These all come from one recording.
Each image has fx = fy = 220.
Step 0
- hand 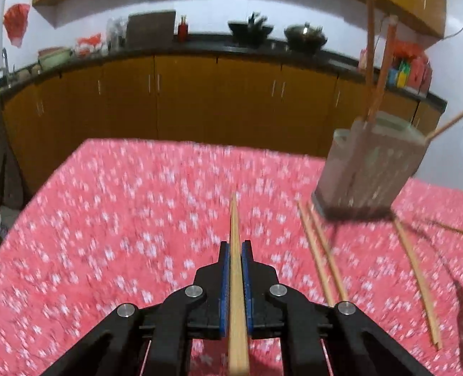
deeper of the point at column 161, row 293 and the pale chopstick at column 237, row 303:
point at column 161, row 293
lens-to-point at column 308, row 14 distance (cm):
130.9
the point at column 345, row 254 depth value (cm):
23.6
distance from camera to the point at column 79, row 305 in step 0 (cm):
15.4
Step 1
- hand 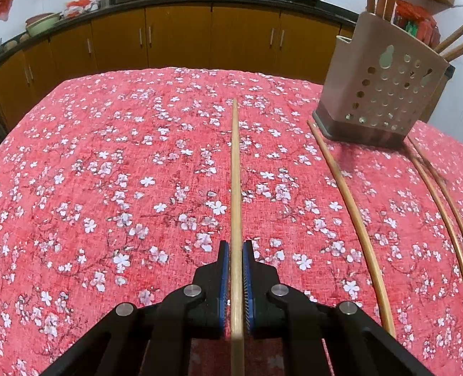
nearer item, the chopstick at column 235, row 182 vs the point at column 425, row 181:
chopstick at column 235, row 182
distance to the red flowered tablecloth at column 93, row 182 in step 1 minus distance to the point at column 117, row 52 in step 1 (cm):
-89.3
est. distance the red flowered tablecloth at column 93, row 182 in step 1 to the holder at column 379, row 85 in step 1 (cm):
27.5
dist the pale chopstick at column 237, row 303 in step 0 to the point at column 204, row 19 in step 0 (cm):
191.9
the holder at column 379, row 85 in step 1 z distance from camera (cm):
16.4
